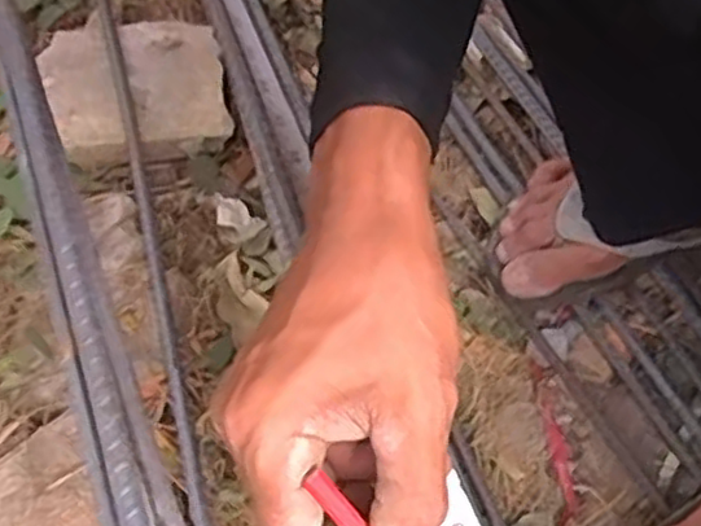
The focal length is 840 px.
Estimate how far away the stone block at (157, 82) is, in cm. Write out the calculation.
Endpoints: (44, 92), (224, 92)
Real span ~ 15.2 cm
Span in pixels = 224 - 44 = 180 px
Distance from the camera = focal length * real span / span in pixels = 840 * 15.2 / 180 = 70.9 cm
